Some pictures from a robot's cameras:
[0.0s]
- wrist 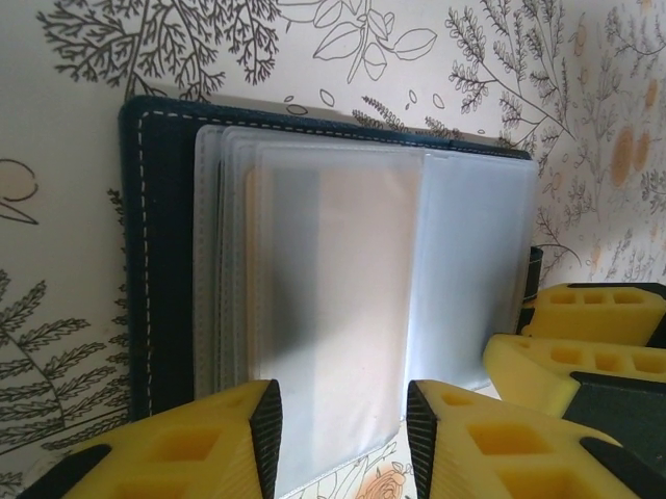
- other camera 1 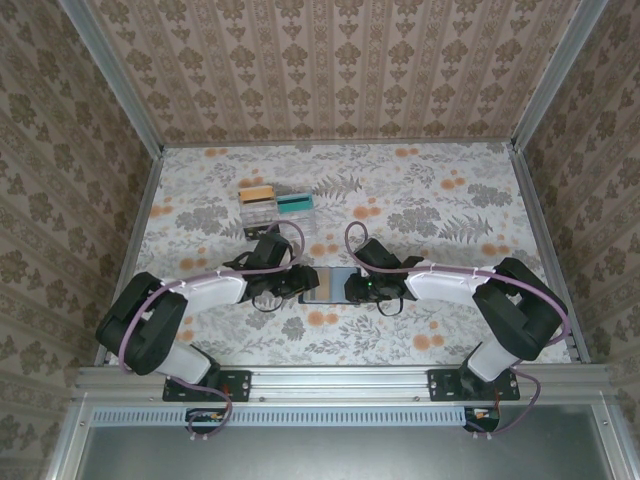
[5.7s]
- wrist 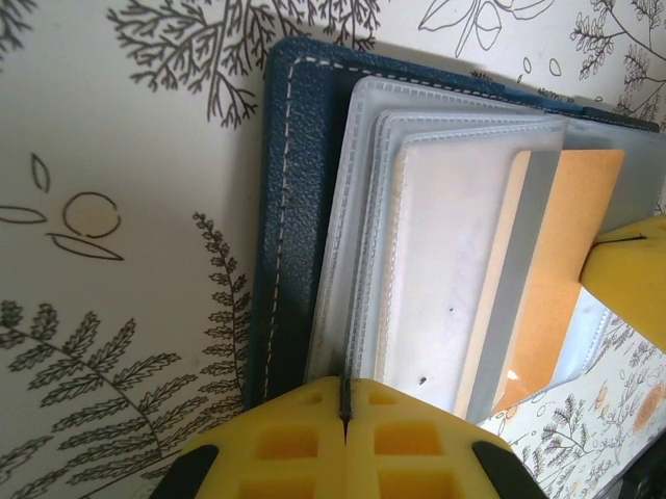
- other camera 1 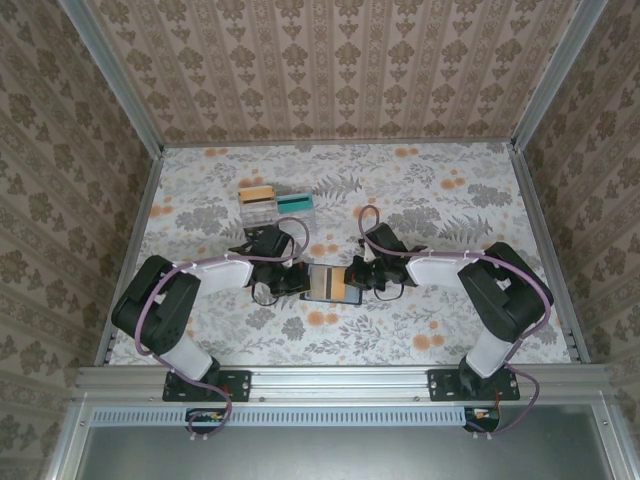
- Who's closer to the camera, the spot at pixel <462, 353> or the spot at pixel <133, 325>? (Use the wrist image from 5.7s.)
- The spot at pixel <133, 325> is closest.
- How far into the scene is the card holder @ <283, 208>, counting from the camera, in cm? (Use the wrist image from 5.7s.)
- About 7.3 centimeters.
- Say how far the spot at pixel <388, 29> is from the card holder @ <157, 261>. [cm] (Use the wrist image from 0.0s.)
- About 9.0 centimeters.
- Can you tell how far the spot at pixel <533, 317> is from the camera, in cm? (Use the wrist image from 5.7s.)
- It's about 12.5 centimeters away.
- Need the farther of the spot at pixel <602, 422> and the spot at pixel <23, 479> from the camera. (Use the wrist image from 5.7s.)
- That would be the spot at pixel <602, 422>.
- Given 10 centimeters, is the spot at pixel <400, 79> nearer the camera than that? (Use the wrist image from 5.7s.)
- Yes.
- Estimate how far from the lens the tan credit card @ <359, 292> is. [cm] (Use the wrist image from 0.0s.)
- Maybe 11.3 centimeters.
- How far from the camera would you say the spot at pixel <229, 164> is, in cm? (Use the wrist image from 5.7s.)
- 7.0 centimeters or so.
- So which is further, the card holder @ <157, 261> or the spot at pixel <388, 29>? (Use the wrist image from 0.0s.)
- That would be the spot at pixel <388, 29>.
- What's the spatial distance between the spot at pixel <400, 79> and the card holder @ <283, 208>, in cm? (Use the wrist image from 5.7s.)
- roughly 3.4 centimeters
